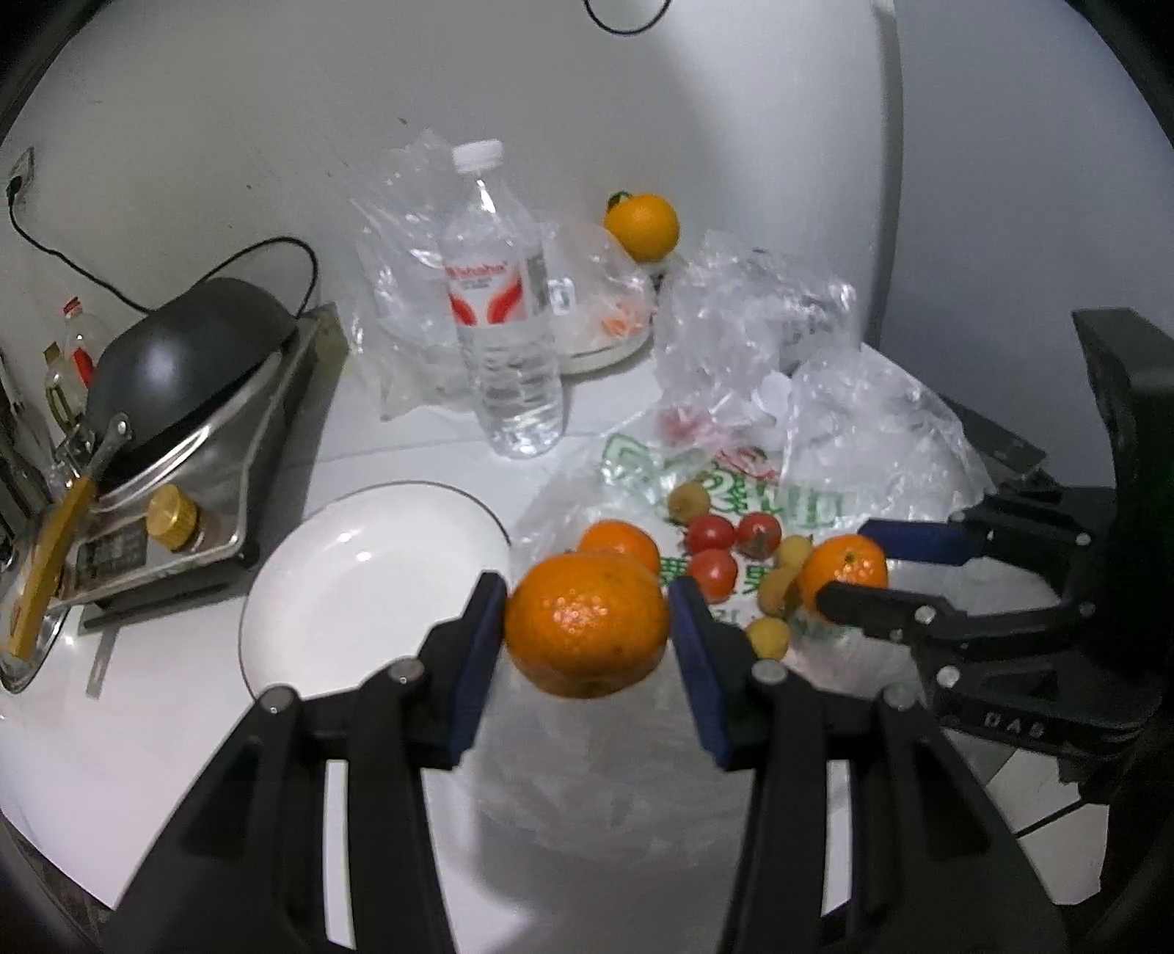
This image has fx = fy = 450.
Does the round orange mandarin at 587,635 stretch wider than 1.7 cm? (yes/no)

yes

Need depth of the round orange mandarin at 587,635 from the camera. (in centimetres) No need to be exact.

10 cm

